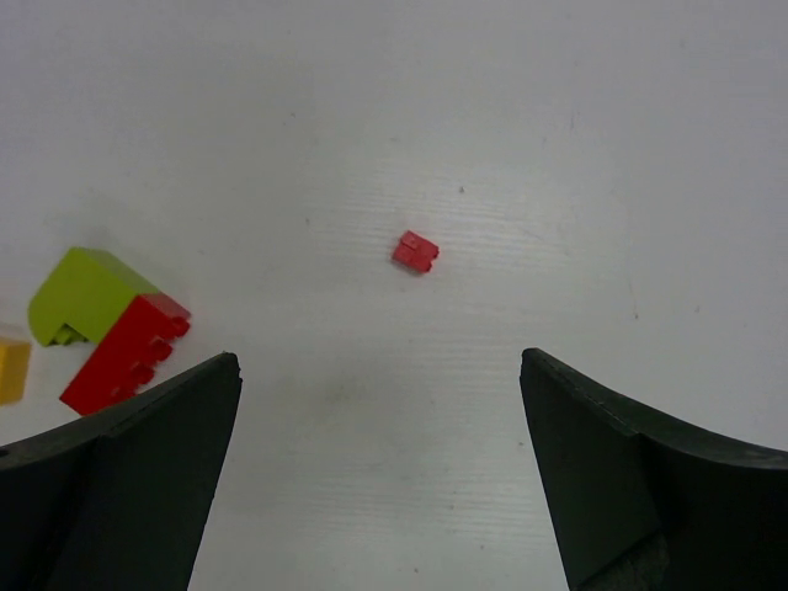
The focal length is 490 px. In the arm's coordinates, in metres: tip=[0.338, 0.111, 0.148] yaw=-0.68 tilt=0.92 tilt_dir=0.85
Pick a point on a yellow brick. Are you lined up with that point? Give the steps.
Yellow brick: at (15, 351)
Spot straight below the gripper: (376, 342)
Gap right in the picture ≈ -0.186 m
Gap up in the picture ≈ -0.002 m
Picture right, in the arm's axes = (cos(yaw), sin(yaw)) = (cos(-0.68), sin(-0.68)) = (0.778, -0.629)
Picture up, in the arm's axes = (-sin(yaw), cos(yaw)) = (0.629, 0.778)
Move = gap right × picture right + gap up × picture up = -0.186 × (0.778, -0.629) + (-0.002) × (0.629, 0.778) = (-0.146, 0.115) m
New position = tip + move = (0.338, 0.111) + (-0.146, 0.115) = (0.192, 0.226) m
Distance to move = √((-0.146)² + 0.115²) = 0.186 m
Lined up (within 0.02 m)? 0.186 ≥ 0.02, so no
